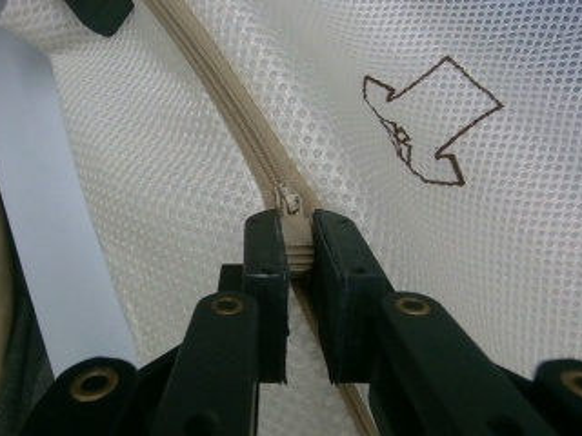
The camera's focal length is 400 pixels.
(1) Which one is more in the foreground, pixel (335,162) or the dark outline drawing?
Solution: pixel (335,162)
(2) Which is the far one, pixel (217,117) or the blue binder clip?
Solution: not in the image
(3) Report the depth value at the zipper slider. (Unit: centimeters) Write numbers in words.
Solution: ten centimetres
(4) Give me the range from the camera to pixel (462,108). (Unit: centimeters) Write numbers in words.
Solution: nineteen centimetres
